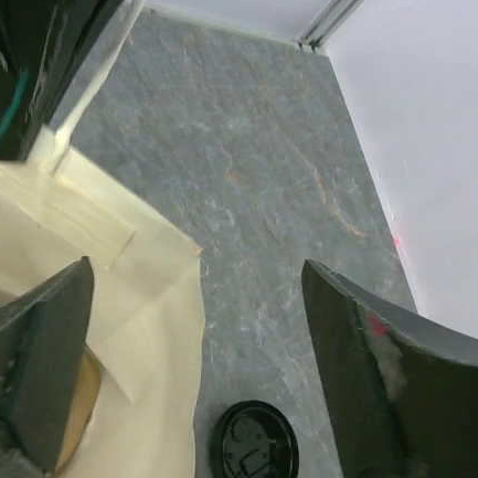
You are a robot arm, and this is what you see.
Along the approach direction, how far is the black lid seen at (253, 442) past the fingertips in mm? Spell it out.
Twenty millimetres.
left or right to line up w/ the black lid seen at (253, 442)?
Right.
